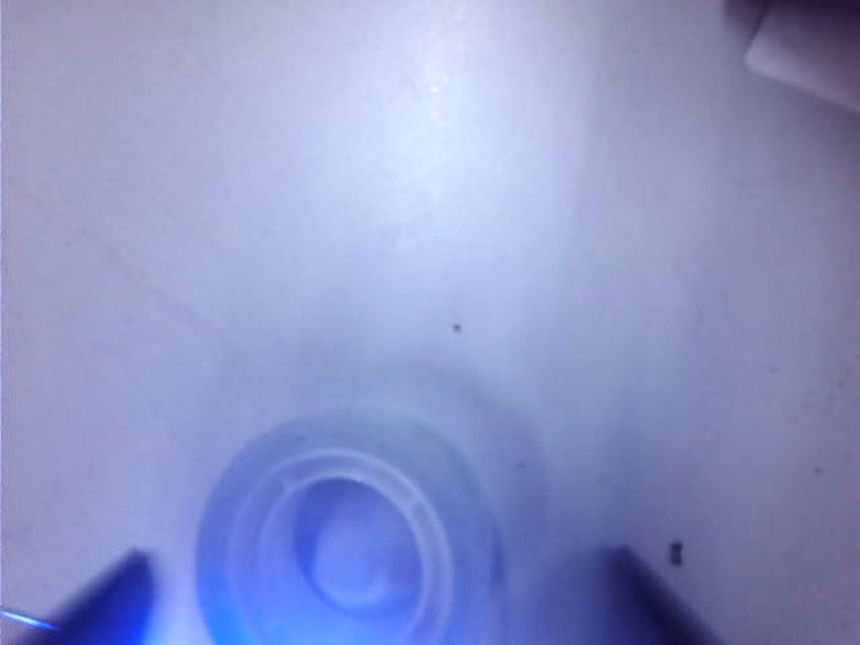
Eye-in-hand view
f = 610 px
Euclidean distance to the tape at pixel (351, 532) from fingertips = 19 millimeters.
